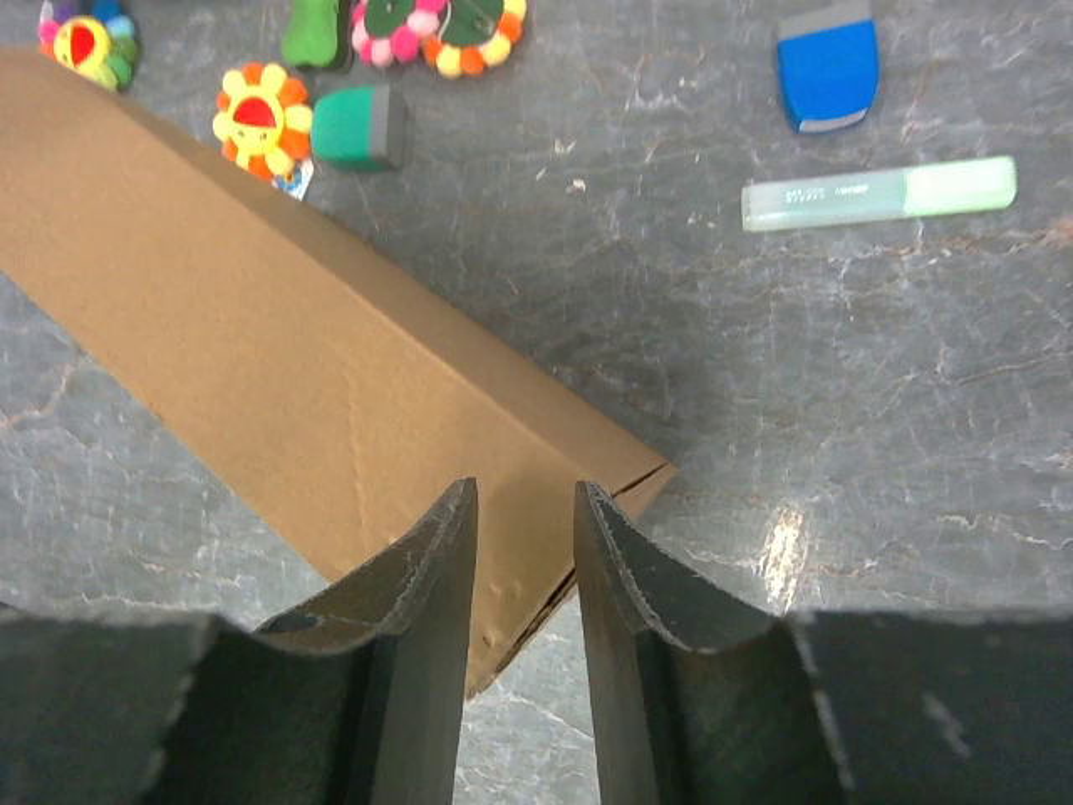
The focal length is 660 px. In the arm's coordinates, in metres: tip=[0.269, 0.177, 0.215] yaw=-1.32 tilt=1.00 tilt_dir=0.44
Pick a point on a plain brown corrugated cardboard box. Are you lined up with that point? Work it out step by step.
Plain brown corrugated cardboard box: at (337, 393)
Where the gripper would land if lowered straight down: (534, 494)
Error right in the picture ≈ -0.053 m
Error up in the picture ≈ 0.026 m
Picture right, in the arm's axes = (cos(yaw), sin(yaw)) = (cos(-1.32), sin(-1.32)) = (0.248, -0.969)
Picture up, in the arm's axes = (-sin(yaw), cos(yaw)) = (0.969, 0.248)
Move = error right · picture right + error up · picture up = -0.053 · (0.248, -0.969) + 0.026 · (0.969, 0.248) = (0.012, 0.058) m
Target = tip + move = (0.269, 0.177) + (0.012, 0.058) = (0.281, 0.235) m
Distance to move = √(0.012² + 0.058²) = 0.059 m
Lined up (within 0.02 m)? 0.059 ≥ 0.02, so no
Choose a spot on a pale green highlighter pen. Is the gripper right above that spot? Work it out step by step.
Pale green highlighter pen: at (974, 185)
Where the gripper would land if lowered straight down: (534, 494)
Error right in the picture ≈ 0.156 m
Error up in the picture ≈ 0.131 m
Picture right, in the arm's axes = (cos(yaw), sin(yaw)) = (cos(-1.32), sin(-1.32)) = (0.248, -0.969)
Picture up, in the arm's axes = (-sin(yaw), cos(yaw)) = (0.969, 0.248)
Move = error right · picture right + error up · picture up = 0.156 · (0.248, -0.969) + 0.131 · (0.969, 0.248) = (0.166, -0.119) m
Target = tip + move = (0.269, 0.177) + (0.166, -0.119) = (0.435, 0.058) m
Distance to move = √(0.166² + (-0.119)²) = 0.204 m
Lined up (within 0.02 m)? 0.204 ≥ 0.02, so no
